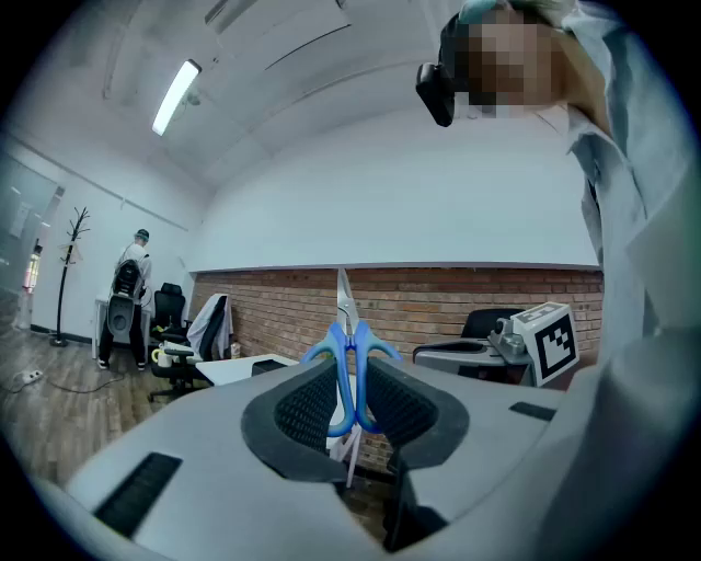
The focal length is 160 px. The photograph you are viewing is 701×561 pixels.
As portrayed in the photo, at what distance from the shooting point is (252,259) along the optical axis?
1.43 m

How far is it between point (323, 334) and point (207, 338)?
1.22 meters

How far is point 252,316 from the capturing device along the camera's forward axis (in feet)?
4.74

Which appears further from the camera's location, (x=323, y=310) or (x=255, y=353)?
(x=255, y=353)

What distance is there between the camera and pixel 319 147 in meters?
1.54

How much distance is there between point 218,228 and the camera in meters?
2.01

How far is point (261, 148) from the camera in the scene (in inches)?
74.57

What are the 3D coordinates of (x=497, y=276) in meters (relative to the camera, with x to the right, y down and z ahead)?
(0.865, -0.005, 0.780)

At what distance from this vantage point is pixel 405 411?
2.62 inches

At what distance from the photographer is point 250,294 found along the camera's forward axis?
153.5 centimetres

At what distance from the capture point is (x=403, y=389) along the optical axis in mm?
71

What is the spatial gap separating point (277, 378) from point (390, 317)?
3.155ft

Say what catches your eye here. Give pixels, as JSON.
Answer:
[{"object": "scissors", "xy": [352, 350]}]

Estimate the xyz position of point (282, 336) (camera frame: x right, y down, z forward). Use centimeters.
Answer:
(-54.9, 48.2, 124.3)

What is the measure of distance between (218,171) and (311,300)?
3.11 meters

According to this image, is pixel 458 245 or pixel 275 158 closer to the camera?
pixel 458 245

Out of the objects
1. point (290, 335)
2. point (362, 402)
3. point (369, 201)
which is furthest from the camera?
point (290, 335)

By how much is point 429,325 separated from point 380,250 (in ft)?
1.72
